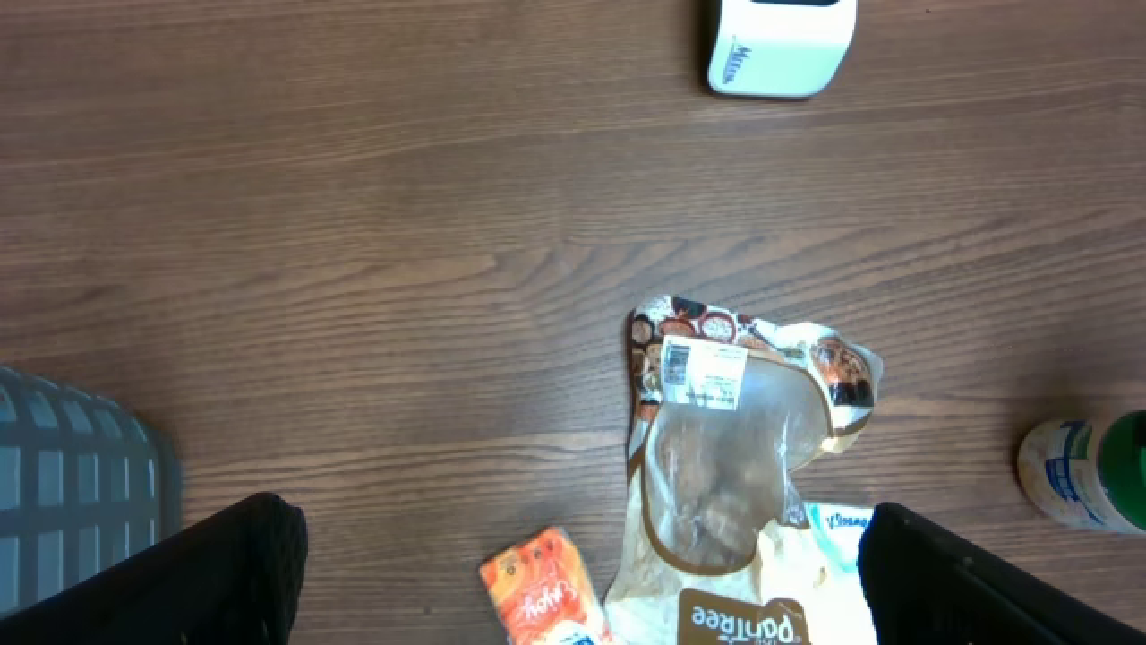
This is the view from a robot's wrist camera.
The z-distance from the camera to the white printed label at <702, 364> is 33cm.
Measured across, the white printed label at <702, 364> comes to 5cm.
